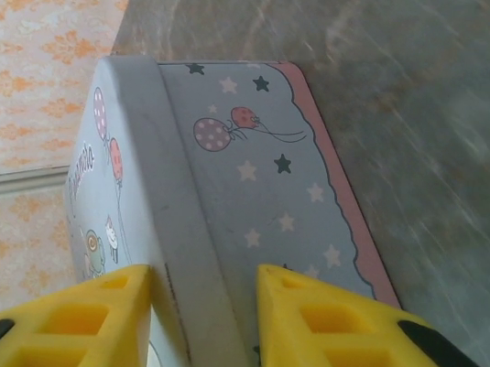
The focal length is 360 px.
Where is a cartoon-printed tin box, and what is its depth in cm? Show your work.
Pixel: (207, 177)
Endpoints: (140, 57), (258, 337)
Size in the image = sqrt((258 - 140)^2 + (337 - 57)^2) = 304 px
Physical size ≈ 8.2 cm
Distance from the camera = focal length * physical size / size in the image = 360 * 8.2 / 304 = 9.7 cm
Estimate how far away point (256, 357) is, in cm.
8.4
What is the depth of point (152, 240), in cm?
8.7
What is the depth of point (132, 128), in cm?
9.6
